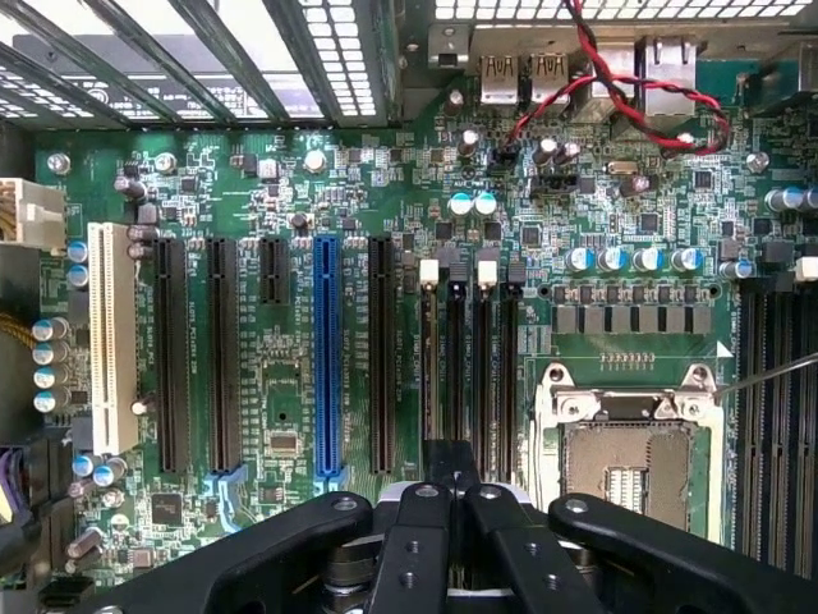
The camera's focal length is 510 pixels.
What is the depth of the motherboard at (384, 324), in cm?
19.6
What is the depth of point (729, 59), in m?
0.178
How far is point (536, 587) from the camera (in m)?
0.074
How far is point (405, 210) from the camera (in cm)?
19.5
